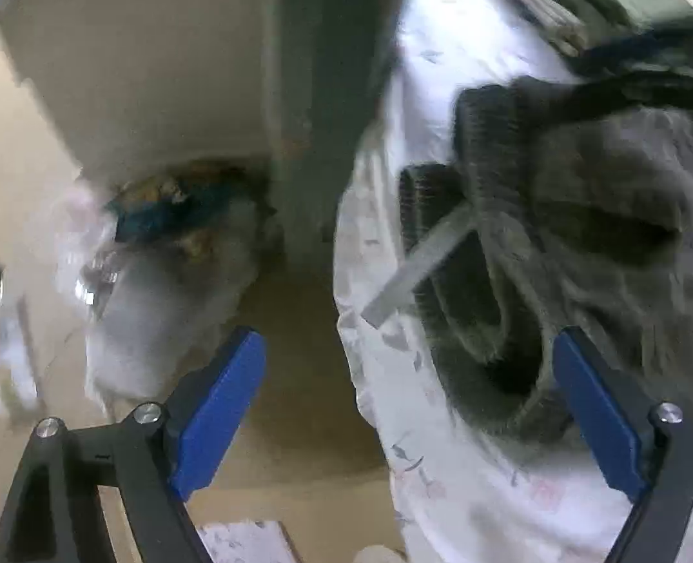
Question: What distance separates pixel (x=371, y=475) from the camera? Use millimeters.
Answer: 528 mm

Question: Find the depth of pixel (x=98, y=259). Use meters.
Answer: 0.534 m

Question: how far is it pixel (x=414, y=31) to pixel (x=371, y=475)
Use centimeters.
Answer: 54.5 cm

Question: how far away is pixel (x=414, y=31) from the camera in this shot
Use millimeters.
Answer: 248 mm

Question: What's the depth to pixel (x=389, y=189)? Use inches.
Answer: 8.8 in

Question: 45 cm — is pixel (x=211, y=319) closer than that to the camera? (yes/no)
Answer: No

